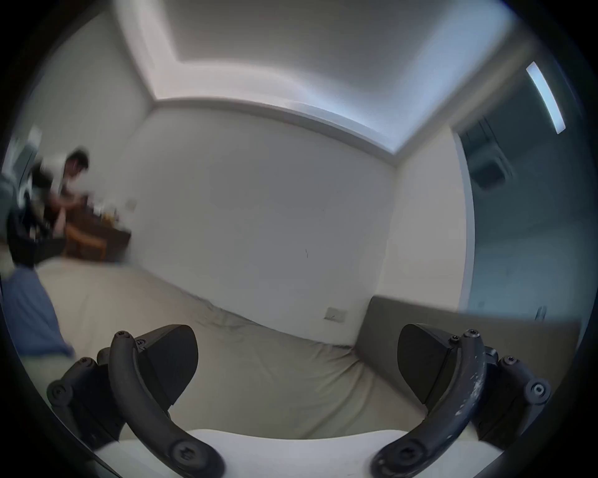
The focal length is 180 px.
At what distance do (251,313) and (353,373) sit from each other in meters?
0.84

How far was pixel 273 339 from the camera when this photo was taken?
1.06m

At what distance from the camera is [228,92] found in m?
1.47

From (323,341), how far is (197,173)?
5.918 feet

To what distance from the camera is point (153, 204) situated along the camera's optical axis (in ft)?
4.05

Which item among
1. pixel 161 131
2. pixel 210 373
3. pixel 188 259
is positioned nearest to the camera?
pixel 210 373

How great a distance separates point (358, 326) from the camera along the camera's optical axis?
1288mm

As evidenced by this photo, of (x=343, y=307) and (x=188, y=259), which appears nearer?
(x=188, y=259)

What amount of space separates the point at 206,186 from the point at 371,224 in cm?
150.3

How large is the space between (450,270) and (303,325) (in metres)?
1.09

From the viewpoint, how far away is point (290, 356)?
2.883 ft

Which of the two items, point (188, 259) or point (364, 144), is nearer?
point (188, 259)

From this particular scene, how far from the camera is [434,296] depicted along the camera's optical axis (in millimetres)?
769

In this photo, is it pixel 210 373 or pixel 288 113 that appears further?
pixel 288 113

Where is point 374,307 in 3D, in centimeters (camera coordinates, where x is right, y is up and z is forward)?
(57.1, -51.2, 119.9)

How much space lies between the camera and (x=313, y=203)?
147.3 centimetres

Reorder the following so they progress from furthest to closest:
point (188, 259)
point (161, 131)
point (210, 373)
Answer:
point (161, 131) > point (188, 259) > point (210, 373)

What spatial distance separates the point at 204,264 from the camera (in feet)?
4.08

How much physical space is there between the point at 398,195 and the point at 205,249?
71.18 inches

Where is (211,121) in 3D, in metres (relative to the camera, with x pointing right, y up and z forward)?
(-0.935, 1.259, 1.460)

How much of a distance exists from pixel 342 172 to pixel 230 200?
105.7 centimetres

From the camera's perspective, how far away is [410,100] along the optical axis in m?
1.20

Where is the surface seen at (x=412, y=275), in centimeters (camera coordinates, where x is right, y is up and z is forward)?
(76.3, -24.0, 101.9)
